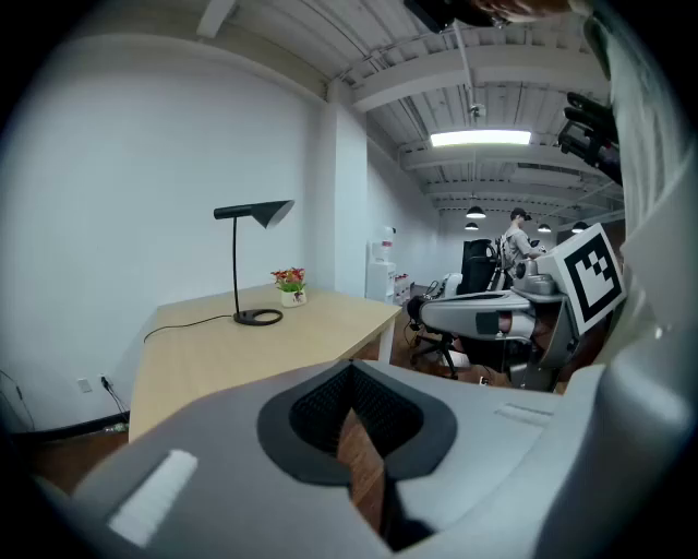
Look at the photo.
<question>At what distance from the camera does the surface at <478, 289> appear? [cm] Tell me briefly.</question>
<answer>Approximately 105 centimetres.</answer>
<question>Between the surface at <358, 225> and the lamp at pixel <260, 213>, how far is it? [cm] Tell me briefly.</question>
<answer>About 122 centimetres apart.</answer>
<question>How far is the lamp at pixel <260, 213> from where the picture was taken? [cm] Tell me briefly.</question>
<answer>Estimated at 51 centimetres.</answer>
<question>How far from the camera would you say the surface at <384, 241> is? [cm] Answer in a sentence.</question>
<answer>It's 191 centimetres away.</answer>
